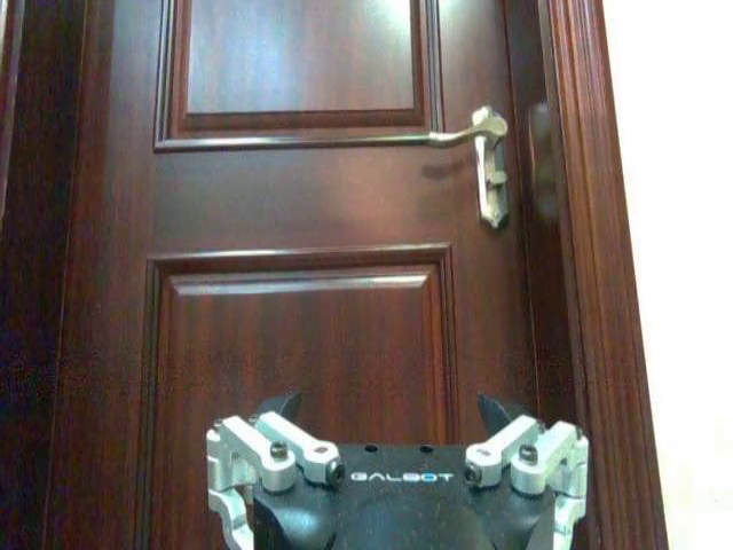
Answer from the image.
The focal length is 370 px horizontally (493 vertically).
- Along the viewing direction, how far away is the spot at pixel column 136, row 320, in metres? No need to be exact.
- 0.54 m.
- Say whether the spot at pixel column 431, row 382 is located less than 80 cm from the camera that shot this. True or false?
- True.
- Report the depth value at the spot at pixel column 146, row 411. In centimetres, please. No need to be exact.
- 52 cm.
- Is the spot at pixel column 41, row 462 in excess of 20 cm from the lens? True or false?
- True.
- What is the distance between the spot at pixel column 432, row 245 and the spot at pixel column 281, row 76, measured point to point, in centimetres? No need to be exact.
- 32 cm.
